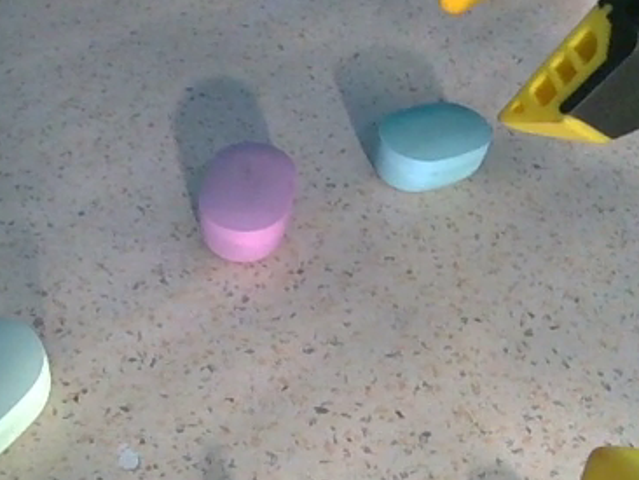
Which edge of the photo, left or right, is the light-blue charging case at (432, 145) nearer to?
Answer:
right
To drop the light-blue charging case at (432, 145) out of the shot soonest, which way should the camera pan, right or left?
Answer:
left
